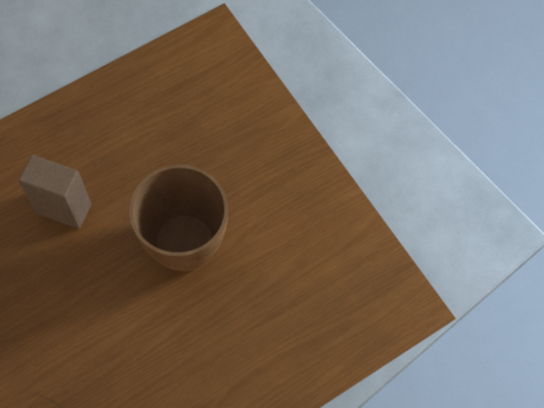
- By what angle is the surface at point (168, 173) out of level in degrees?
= 87
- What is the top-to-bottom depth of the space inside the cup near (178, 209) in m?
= 0.062
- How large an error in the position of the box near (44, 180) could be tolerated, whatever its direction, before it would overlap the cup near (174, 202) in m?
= 0.043
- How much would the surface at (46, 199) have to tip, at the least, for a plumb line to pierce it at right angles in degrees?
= 90
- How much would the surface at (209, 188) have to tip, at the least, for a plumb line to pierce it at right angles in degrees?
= 85
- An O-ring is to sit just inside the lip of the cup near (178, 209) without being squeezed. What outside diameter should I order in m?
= 0.060
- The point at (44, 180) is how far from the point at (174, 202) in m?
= 0.093
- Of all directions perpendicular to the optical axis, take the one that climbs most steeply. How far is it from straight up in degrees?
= 68
